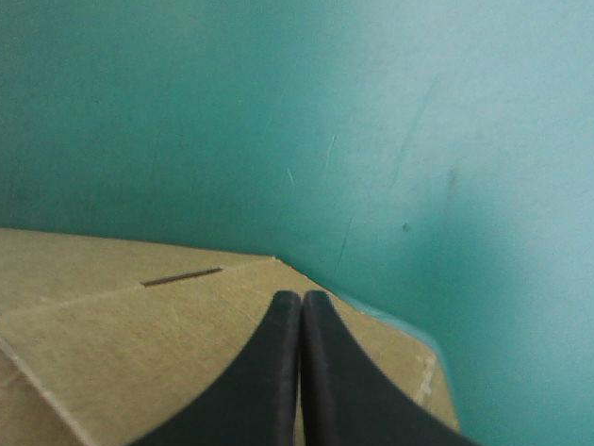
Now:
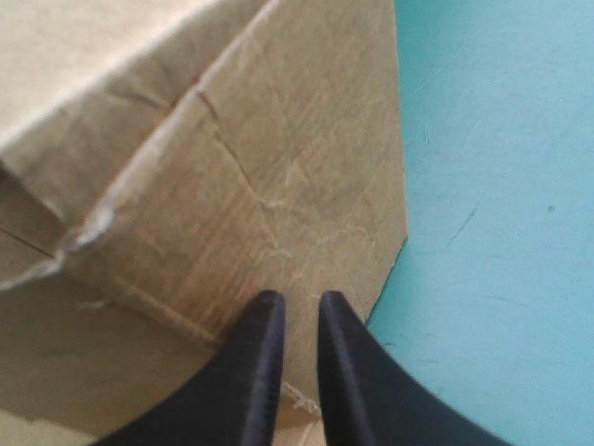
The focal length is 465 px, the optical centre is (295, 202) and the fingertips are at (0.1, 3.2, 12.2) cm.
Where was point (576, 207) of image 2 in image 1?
[425, 222]
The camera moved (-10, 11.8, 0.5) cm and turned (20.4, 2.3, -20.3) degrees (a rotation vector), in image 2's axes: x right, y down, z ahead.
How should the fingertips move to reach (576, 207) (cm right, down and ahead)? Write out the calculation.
Same point in image 1: (425, 222)
Lens distortion: small
Without the rotation = (425, 222) rotated by (-20.4, -2.3, 20.3) degrees = (370, 440)
Disparity in y = 440 - 207 = 233 px
Pixels from centre = 440 - 202 = 238 px
Depth = (focal length × move down - pixels from centre × move ahead) / disparity = (465 × 11.8 - 238 × 0.5) / 233 = (5487 - 119) / 233 = 5368 / 233 = 23.0 cm
Right of the camera = (x - centre x) × depth / focal length = (576 - 295) × 23.0 / 465 = 13.9 cm
Down from the camera = (y - centre y) × depth / focal length = (207 - 202) × 23.0 / 465 = 0.2 cm
From the fingertips = (right, down, depth) - fingertips = (13.9, 0.2, 23.0) - (0.1, 3.2, 12.2) = (13.8, -3.0, 10.8) cm
Is that point where the fingertips would close? no
